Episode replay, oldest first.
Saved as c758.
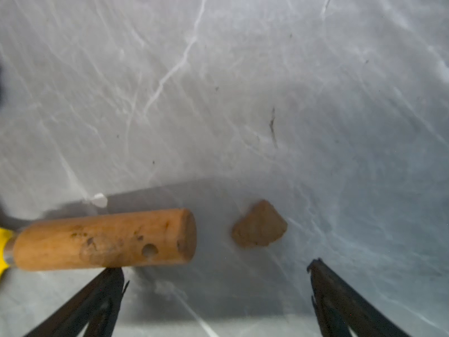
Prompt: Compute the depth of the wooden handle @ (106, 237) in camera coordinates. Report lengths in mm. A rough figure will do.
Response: 82

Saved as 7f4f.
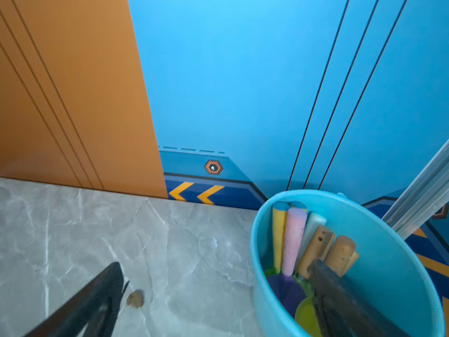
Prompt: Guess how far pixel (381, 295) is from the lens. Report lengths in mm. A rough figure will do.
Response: 278

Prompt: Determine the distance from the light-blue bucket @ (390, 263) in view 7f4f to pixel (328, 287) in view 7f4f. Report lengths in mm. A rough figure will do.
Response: 272

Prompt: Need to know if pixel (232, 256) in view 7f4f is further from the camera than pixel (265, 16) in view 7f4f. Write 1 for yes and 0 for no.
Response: 1

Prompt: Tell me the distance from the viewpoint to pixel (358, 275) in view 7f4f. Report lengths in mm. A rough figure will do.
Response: 316

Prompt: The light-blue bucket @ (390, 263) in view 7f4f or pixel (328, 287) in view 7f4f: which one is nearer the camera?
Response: pixel (328, 287) in view 7f4f

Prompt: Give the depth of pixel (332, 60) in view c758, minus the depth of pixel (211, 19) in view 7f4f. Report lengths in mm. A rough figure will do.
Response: -175

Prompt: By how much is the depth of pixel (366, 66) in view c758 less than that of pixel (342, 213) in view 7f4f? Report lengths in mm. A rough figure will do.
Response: 205

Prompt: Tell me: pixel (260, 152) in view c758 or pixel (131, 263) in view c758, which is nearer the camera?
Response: pixel (131, 263) in view c758

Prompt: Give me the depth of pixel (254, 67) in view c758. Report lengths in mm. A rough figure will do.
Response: 108

